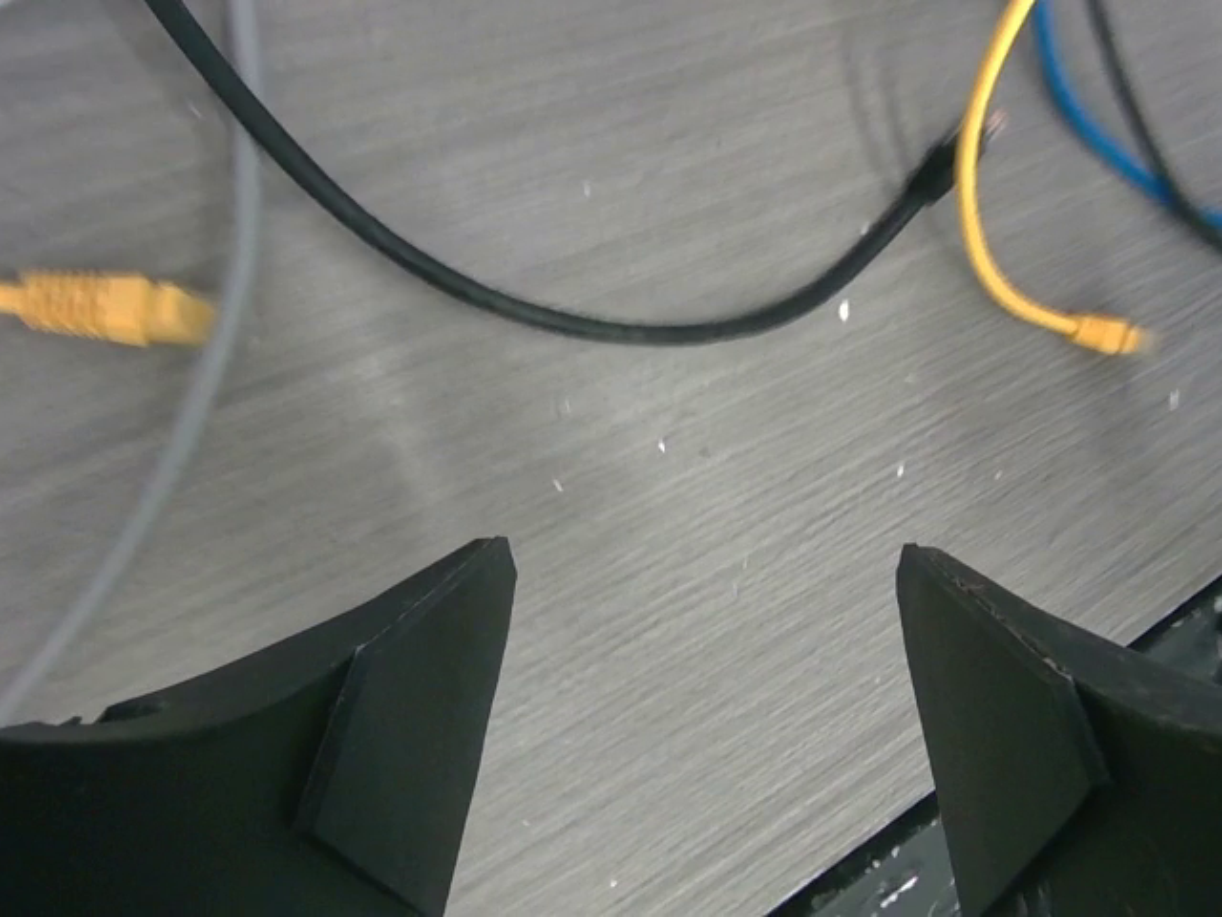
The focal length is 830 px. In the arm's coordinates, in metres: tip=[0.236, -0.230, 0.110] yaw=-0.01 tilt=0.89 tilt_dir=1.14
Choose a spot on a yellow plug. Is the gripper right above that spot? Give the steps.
Yellow plug: pixel (107, 306)
Spot straight below the gripper: (544, 498)
Gap right in the picture ≈ -0.101 m
Gap up in the picture ≈ 0.049 m
Picture right, in the arm's axes = (cos(yaw), sin(yaw)) = (cos(-0.01), sin(-0.01)) = (1.000, -0.010)
Picture up, in the arm's axes = (-sin(yaw), cos(yaw)) = (0.010, 1.000)
Move = gap right × picture right + gap up × picture up = -0.101 × (1.000, -0.010) + 0.049 × (0.010, 1.000) = (-0.101, 0.050) m
Goal = tip + move = (0.236, -0.230) + (-0.101, 0.050) = (0.135, -0.180) m
Distance to move = √((-0.101)² + 0.050²) = 0.113 m
Lined up (within 0.02 m)? 0.113 ≥ 0.02, so no
